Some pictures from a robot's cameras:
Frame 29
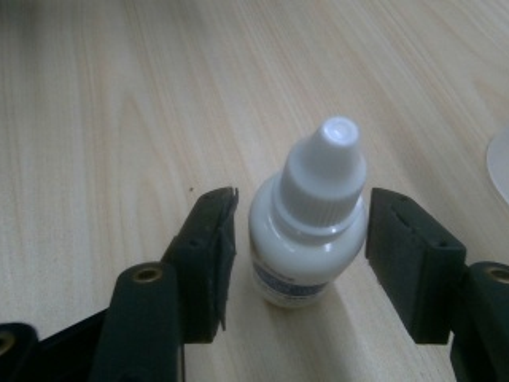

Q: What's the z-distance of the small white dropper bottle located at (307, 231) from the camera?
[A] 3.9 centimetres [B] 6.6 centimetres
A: B
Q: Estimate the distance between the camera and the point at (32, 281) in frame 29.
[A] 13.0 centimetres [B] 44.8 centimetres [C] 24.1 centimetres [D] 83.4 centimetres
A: A
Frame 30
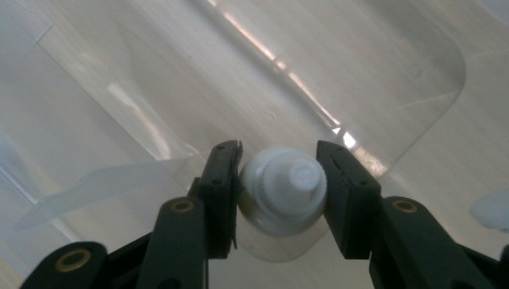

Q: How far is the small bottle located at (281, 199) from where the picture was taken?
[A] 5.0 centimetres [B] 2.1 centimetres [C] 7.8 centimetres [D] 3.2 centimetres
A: C
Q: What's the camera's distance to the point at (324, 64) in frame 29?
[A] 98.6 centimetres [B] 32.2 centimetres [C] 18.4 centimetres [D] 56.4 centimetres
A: C
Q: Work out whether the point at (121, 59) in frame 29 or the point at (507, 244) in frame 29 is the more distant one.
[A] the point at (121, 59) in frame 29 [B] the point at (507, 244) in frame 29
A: A
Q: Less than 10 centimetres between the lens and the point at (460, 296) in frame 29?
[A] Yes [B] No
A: A
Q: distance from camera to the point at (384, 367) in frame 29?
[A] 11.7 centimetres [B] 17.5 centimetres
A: A
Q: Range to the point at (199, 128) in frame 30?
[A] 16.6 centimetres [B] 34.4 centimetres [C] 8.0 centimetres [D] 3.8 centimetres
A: A
